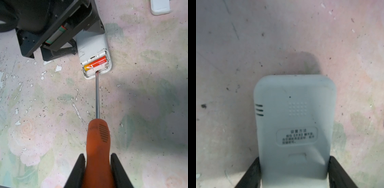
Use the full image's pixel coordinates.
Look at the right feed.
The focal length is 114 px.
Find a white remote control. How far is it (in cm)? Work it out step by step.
Pixel: (294, 116)
Opposite edges: (256, 131), (332, 131)
Span in the image = 332 − 256 = 76 px
Actual span ≈ 5.0 cm
Distance = focal length × actual span ÷ span in the image = 114 × 5.0 ÷ 76 = 7.5 cm
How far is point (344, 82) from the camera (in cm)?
10.0
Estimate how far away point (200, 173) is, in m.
0.084
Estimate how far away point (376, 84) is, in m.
0.111
